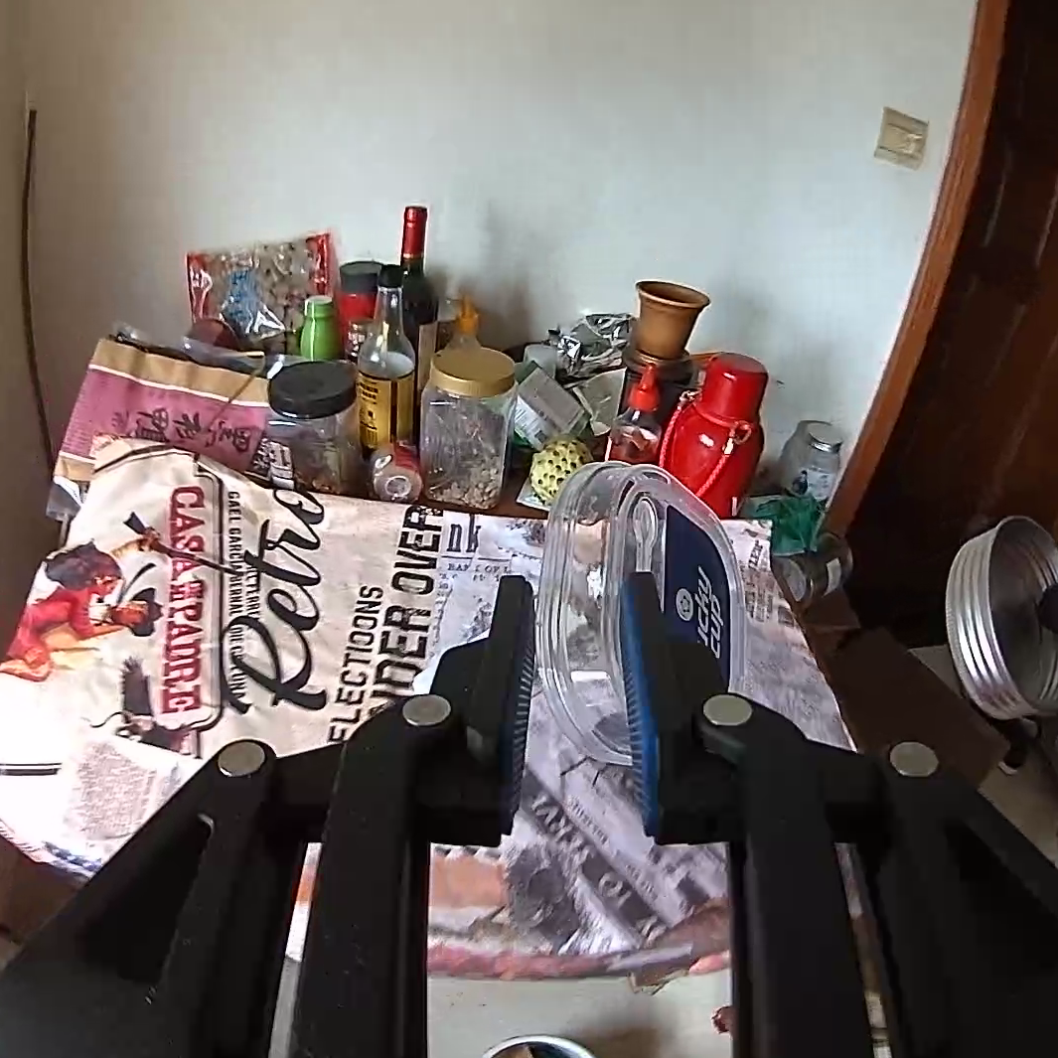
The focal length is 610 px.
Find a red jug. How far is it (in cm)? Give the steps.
Position in the image: (713, 439)
Edges: (677, 408), (761, 450)
Apparent size = sqrt((761 - 677)**2 + (450 - 408)**2) = 94 px
Physical size ~ 9.9 cm
Distance from the camera = focal length * physical size / apparent size = 610 * 9.9 / 94 = 64.2 cm
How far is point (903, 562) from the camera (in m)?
1.876
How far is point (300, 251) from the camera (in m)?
0.781
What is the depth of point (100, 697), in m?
0.353
